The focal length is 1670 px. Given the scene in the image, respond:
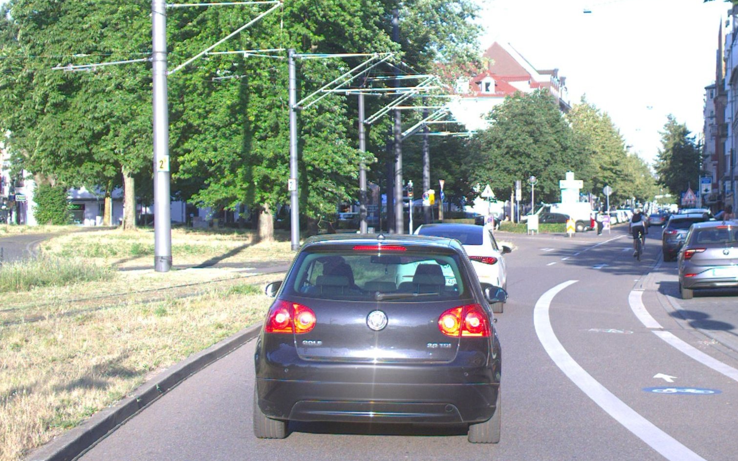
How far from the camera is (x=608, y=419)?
13711mm

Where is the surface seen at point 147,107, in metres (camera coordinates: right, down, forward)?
(-8.42, -4.64, 63.83)

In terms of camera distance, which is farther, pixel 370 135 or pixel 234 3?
pixel 370 135

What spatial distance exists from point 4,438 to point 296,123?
52280 mm

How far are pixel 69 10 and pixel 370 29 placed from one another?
17718 millimetres

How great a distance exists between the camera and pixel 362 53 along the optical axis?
65.6 meters

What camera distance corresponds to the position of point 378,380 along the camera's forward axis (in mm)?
10523

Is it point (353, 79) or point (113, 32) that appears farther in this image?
point (113, 32)

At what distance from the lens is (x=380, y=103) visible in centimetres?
7241

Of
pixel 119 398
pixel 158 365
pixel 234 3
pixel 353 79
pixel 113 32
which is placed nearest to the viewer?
pixel 119 398

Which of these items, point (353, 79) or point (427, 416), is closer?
point (427, 416)

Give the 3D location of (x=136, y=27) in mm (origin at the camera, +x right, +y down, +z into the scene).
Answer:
(-8646, -7501, 62519)

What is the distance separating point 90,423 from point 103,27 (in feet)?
175

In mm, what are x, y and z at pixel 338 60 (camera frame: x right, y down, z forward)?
(-1115, -6235, 61961)

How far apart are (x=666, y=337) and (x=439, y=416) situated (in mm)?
13296

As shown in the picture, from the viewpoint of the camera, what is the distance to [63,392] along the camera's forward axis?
13.5 metres

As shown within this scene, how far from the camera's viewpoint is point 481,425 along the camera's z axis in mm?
10733

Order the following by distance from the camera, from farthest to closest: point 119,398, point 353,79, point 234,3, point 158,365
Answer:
point 353,79
point 234,3
point 158,365
point 119,398

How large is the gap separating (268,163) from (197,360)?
49166mm

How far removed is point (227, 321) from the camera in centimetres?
2387

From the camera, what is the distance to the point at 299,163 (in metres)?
63.2

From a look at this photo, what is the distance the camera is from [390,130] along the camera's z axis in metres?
72.9

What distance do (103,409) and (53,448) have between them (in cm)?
204
